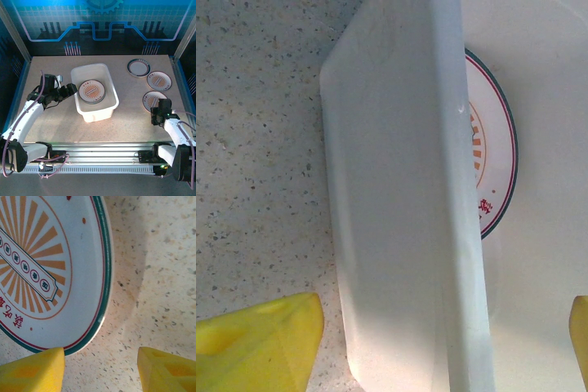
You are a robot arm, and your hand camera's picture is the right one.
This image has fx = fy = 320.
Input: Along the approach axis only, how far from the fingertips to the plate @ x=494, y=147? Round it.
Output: Approx. 0.23 meters.
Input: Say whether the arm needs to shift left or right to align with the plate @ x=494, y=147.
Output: I'm going with right.
